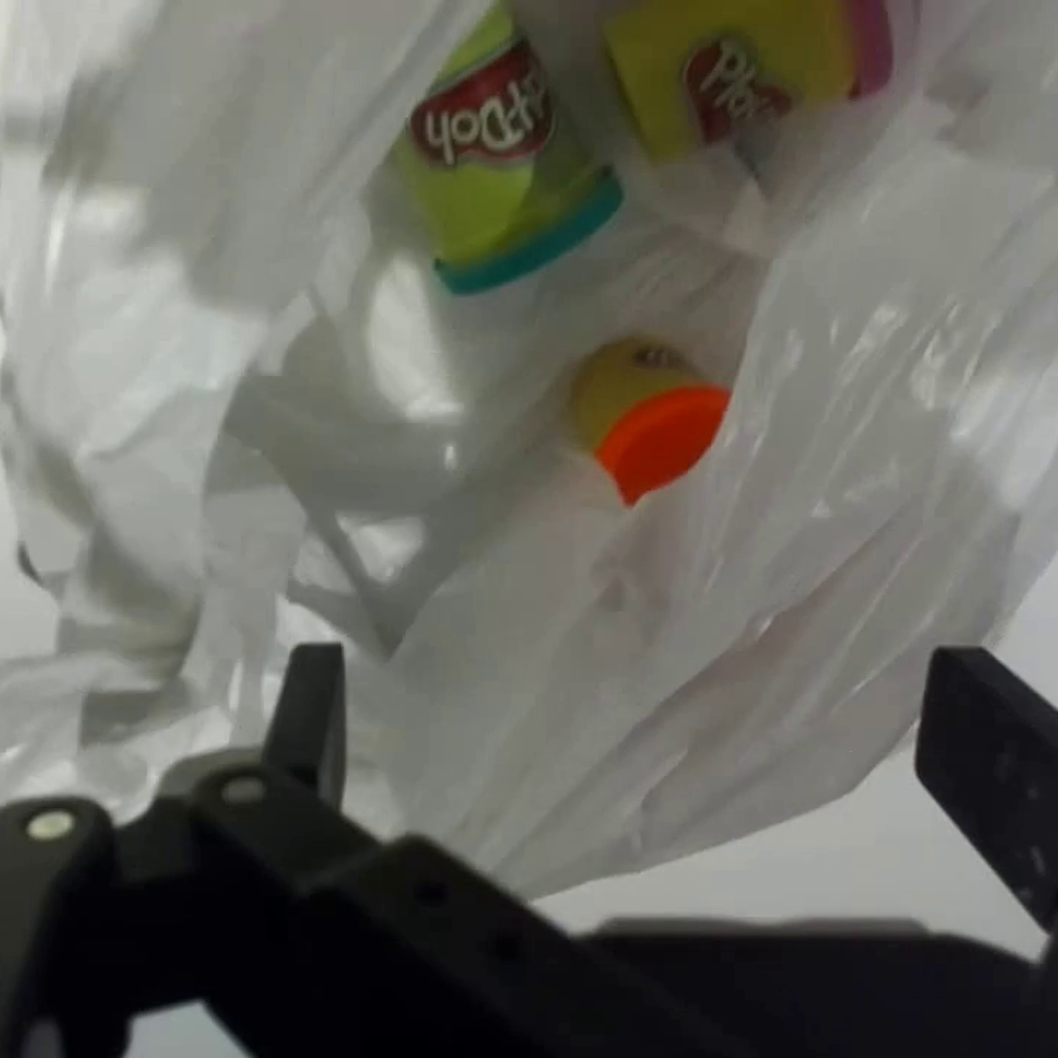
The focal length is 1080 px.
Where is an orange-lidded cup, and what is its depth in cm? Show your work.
Pixel: (647, 406)
Opposite edges: (590, 450), (695, 372)
Apparent size = sqrt((695 - 590)^2 + (450 - 372)^2) = 131 px
Actual size: about 3.5 cm
Distance from the camera = focal length * actual size / apparent size = 1080 * 3.5 / 131 = 28.9 cm
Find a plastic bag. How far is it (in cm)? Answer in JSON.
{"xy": [294, 468], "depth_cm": 32.9}
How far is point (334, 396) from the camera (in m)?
0.319
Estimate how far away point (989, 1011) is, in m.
0.086
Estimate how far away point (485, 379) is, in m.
0.320
